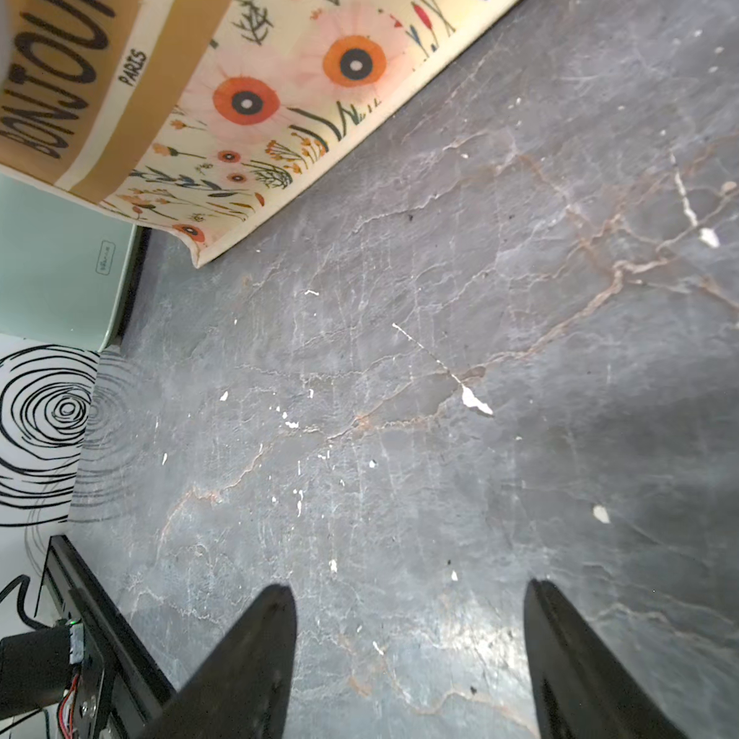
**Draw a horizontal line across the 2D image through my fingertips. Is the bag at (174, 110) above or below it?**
above

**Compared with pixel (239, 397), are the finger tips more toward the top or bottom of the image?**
bottom

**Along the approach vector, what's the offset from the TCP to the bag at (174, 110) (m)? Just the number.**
0.185

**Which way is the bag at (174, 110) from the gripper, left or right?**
left

